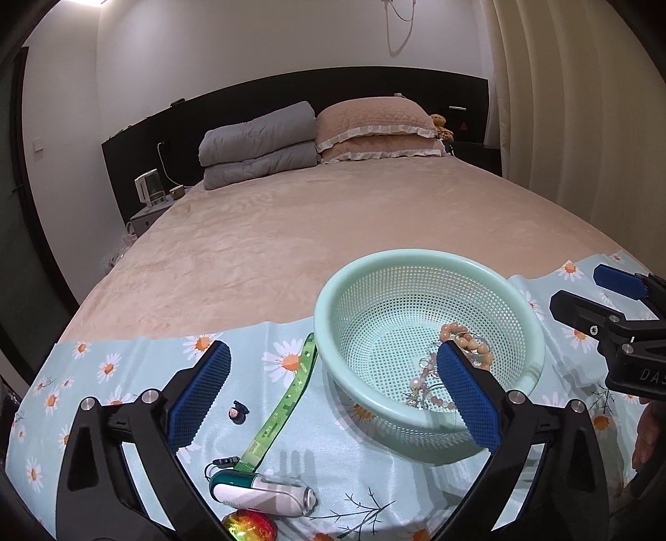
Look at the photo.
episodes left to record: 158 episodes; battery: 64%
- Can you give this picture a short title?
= Gripper over a bedroom sorting task
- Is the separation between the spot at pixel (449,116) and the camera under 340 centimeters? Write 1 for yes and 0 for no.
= 1
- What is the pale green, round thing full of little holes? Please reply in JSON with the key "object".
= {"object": "plastic basket"}
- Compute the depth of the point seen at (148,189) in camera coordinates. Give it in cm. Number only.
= 125.0
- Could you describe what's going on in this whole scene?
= A gripper with blue-padded jaws reaches over a flowery light-blue cloth at the end of a large bed. On the cloth are a plastic basket with beaded jewellery inside, a green strap and a few small items. Pillows and folded grey bedding rest against a dark headboard in the background.
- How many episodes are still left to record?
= 158 episodes
